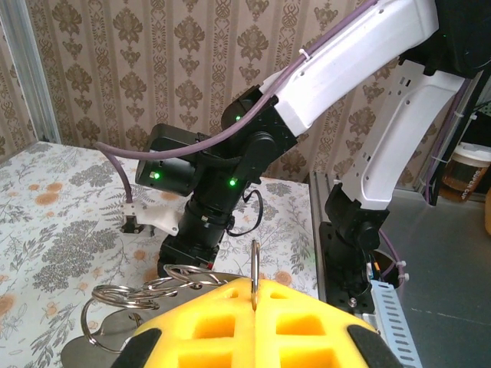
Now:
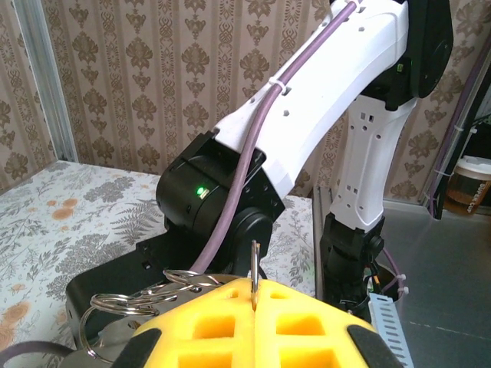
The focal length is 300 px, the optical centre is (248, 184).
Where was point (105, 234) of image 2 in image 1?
[95, 220]
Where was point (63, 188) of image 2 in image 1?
[46, 171]
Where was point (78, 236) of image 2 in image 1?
[65, 223]
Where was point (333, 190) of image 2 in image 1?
[329, 175]
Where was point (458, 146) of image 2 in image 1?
[457, 133]
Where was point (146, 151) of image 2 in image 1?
[135, 133]
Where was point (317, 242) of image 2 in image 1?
[317, 229]
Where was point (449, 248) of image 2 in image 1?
[445, 235]
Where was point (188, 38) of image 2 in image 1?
[182, 11]
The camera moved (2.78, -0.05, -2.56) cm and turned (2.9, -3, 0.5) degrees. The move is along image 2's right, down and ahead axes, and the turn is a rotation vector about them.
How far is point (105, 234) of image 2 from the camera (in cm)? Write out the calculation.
Same point in image 1: (95, 220)
Lens distortion: small
Corrected for the turn = (95, 220) rotated by (-2.9, 3, -0.5) degrees = (114, 236)
Shift in x = 114 − 105 = 9 px, too small to triangulate
Estimated depth ≈ 59.0 cm
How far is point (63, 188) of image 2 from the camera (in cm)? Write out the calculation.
Same point in image 1: (46, 171)
Lens distortion: small
Corrected for the turn = (46, 171) rotated by (-2.9, 3, -0.5) degrees = (68, 188)
Shift in x = 68 − 63 = 5 px, too small to triangulate
Estimated depth ≈ 71.4 cm
